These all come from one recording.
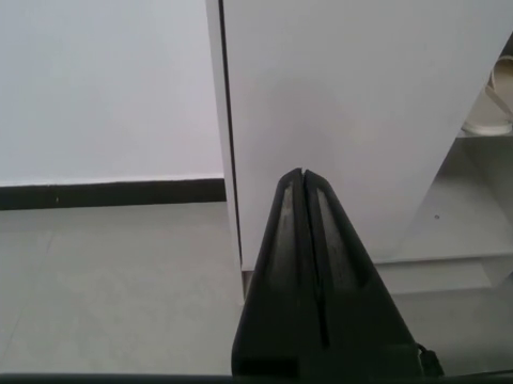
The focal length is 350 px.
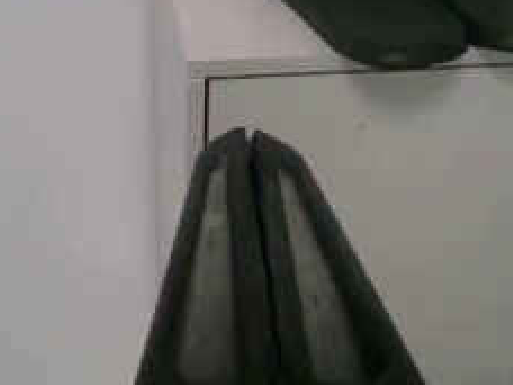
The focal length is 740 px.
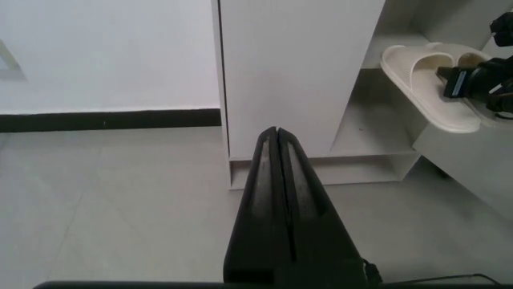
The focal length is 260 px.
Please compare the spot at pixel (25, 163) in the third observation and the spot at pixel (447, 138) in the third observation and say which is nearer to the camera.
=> the spot at pixel (447, 138) in the third observation
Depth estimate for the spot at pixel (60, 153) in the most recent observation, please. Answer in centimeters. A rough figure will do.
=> approx. 79 centimetres
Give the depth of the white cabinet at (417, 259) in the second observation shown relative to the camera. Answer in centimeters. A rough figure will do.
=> approx. 49 centimetres
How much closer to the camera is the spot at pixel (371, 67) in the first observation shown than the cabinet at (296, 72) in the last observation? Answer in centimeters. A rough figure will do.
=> 17 centimetres
